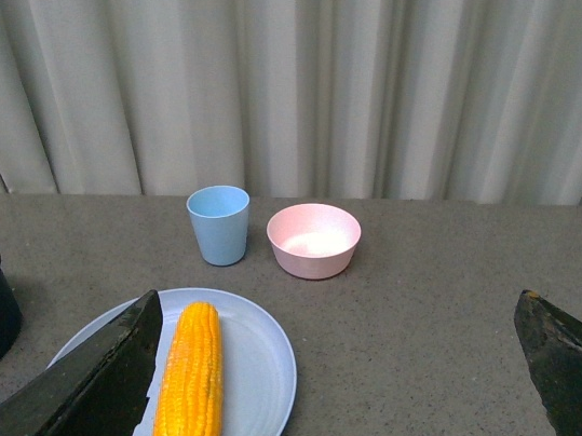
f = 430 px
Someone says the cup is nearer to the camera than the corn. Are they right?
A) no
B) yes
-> A
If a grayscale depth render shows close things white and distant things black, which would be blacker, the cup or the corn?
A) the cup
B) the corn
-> A
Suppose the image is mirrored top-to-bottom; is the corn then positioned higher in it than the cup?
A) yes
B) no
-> A
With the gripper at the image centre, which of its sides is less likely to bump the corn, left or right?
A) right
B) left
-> A
